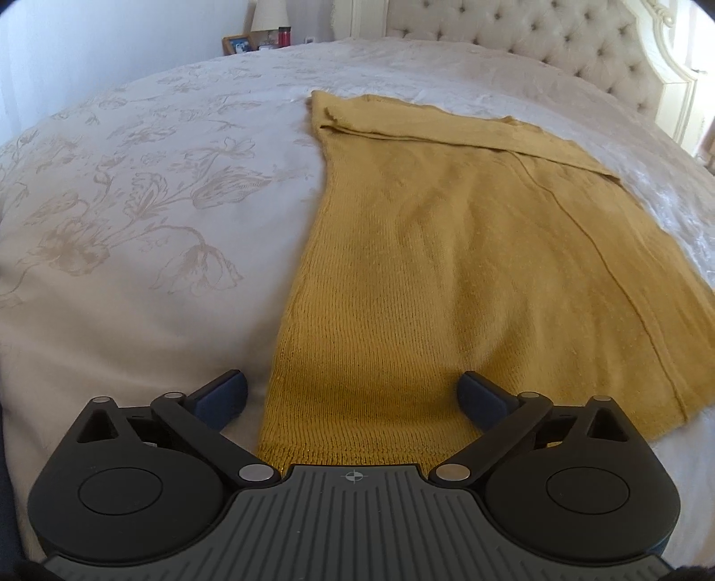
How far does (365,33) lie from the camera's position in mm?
1190

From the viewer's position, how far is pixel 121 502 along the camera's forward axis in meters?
0.044

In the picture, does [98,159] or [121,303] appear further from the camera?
[98,159]

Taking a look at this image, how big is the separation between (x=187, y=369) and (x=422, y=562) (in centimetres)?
12.0

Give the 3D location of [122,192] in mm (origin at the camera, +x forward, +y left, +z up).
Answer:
(224, 198, 92)

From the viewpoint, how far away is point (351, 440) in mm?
119

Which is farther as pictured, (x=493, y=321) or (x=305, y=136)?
(x=305, y=136)

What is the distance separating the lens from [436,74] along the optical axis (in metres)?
0.757

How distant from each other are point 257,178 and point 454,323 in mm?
182

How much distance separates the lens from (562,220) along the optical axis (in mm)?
232

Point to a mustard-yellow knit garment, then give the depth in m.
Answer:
(447, 250), 0.189 m

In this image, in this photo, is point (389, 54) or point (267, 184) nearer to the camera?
point (267, 184)

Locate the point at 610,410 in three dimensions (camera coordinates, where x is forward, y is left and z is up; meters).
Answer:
(0.073, -0.075, -0.032)

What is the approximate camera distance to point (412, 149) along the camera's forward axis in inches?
11.76

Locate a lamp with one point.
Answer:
(267,17)

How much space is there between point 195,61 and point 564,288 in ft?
5.657

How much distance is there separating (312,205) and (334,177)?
4.3cm

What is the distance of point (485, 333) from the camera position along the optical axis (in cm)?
15.0

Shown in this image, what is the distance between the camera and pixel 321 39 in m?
1.327

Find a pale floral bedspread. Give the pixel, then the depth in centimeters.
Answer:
(133, 201), 21.3 centimeters

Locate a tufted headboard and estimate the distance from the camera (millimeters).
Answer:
(536, 48), 922 millimeters
